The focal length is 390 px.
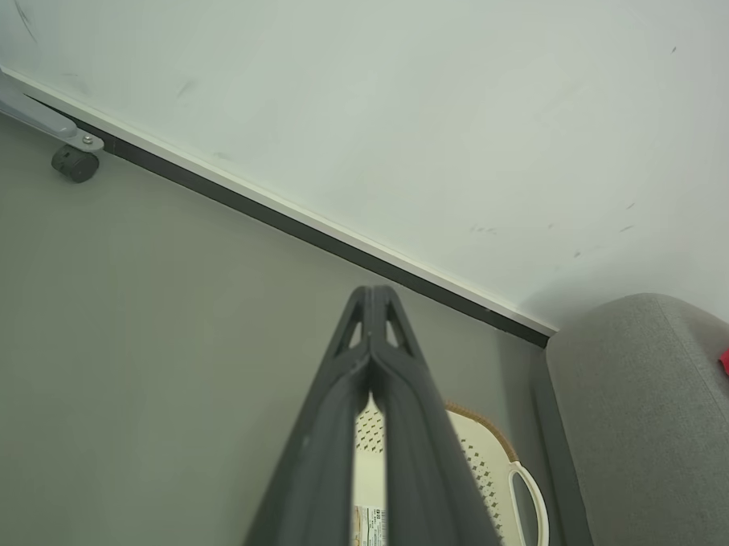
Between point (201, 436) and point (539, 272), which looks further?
point (539, 272)

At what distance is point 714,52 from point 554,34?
0.735ft

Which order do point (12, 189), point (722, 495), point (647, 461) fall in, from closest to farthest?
point (722, 495) < point (647, 461) < point (12, 189)

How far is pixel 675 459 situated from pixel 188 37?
876 mm

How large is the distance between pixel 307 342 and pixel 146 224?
0.325 meters

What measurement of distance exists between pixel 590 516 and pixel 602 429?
12.5 cm

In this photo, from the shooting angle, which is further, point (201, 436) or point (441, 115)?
point (441, 115)

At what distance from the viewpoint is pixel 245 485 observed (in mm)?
458

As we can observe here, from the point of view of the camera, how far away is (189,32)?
1.816 ft

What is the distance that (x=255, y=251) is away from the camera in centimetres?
70.1

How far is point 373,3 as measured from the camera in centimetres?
51.4

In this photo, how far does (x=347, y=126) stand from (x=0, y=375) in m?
0.555

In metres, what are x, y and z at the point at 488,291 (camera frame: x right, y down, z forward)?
(0.264, 0.039, 0.815)

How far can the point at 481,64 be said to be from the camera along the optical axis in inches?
21.57

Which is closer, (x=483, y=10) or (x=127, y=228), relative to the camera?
(x=483, y=10)

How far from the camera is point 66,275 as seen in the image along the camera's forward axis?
0.514m

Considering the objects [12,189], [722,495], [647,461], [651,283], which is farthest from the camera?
[651,283]

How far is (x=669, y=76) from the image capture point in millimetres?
530

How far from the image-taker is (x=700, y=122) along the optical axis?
56.2cm

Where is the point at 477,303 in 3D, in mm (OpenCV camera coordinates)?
(247, 68, 831)

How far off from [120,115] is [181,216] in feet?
0.622

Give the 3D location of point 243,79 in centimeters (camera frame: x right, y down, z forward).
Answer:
(-18.2, -29.4, 58.9)

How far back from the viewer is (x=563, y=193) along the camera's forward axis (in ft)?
2.158
